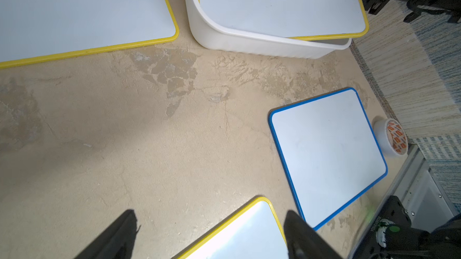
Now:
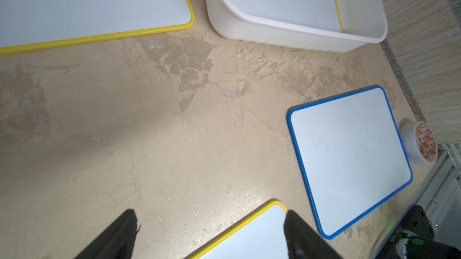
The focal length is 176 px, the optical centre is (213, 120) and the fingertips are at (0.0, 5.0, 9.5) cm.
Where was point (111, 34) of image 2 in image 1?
[101, 47]
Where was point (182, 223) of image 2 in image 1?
[172, 222]
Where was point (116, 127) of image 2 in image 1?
[107, 133]
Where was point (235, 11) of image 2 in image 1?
[213, 25]
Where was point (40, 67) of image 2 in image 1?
[34, 79]
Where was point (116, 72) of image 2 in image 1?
[106, 82]
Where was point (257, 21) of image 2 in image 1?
[234, 33]
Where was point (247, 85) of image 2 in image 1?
[230, 90]
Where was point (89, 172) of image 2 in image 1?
[81, 176]
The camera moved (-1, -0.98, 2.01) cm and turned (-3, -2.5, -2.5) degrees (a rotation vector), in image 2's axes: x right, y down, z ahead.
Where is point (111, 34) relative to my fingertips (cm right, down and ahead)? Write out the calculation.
In image 1: (101, 47)
Lens distortion: small
Without the rotation = (101, 47) rotated by (3, 2.5, 2.5) degrees = (112, 33)
Shift in x = 112 - 111 = 1 px, too small to triangulate
Depth ≈ 22.8 cm
Right of the camera ≈ -13.2 cm
Down from the camera ≈ -10.5 cm
From the fingertips = (right, down, depth) - fingertips = (-13.2, -10.5, 22.8) - (0.0, 5.0, 9.5) = (-13.2, -15.5, 13.3) cm
Would closing now pinch that exact spot? no
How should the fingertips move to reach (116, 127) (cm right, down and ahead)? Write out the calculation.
In image 1: (107, 133)
Lens distortion: small
Without the rotation = (107, 133) rotated by (3, 2.5, 2.5) degrees = (117, 119)
Shift in y = 119 - 127 = -8 px, too small to triangulate
Depth ≈ 21.6 cm
Right of the camera ≈ -11.9 cm
Down from the camera ≈ 0.7 cm
From the fingertips = (right, down, depth) - fingertips = (-11.9, 0.7, 21.6) - (0.0, 5.0, 9.5) = (-11.9, -4.3, 12.1) cm
Would closing now pinch that exact spot? no
